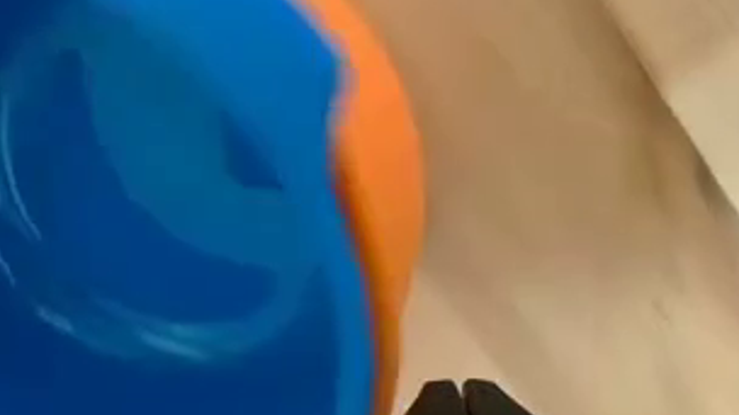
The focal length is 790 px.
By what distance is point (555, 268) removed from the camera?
12.8 centimetres

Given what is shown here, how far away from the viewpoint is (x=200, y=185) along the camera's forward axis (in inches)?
5.22

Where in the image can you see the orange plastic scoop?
(348, 151)

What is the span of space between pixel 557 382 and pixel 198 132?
2.92 inches

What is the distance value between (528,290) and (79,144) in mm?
79

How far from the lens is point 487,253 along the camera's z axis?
0.13 metres

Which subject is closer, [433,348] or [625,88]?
[625,88]

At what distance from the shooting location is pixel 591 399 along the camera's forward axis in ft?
0.44

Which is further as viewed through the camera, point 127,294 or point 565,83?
point 127,294

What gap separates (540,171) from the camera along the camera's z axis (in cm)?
12.3

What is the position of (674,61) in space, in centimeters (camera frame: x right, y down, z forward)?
(4.4, -2.1, 11.3)

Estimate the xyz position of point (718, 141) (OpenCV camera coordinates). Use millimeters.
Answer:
(51, -10, 116)

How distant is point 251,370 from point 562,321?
5.3cm

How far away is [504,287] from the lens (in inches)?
5.16

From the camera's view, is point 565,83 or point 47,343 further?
point 47,343

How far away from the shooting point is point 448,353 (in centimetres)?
13.8

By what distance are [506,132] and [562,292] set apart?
0.094 ft

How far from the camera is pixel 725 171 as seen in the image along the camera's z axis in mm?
117
